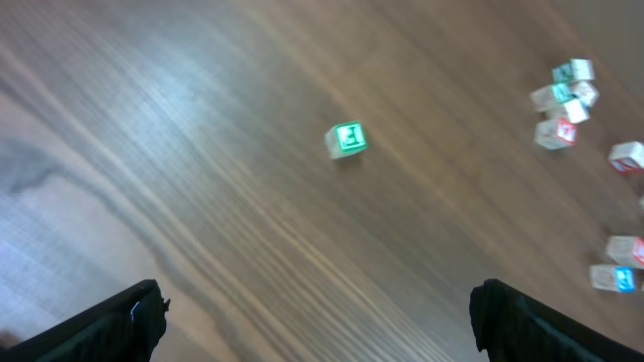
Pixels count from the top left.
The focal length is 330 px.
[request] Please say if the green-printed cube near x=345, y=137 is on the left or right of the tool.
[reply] In this image, the green-printed cube near x=345, y=137 sits on the gripper's right.
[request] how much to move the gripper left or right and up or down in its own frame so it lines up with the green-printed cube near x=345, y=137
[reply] The sideways and vertical offset from the gripper's axis to the green-printed cube near x=345, y=137 is 24 mm to the right and 34 mm down.
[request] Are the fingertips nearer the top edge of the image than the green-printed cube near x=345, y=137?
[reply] No.
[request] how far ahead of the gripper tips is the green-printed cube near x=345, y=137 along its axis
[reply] To be level with the green-printed cube near x=345, y=137, the gripper must still advance 248 mm.
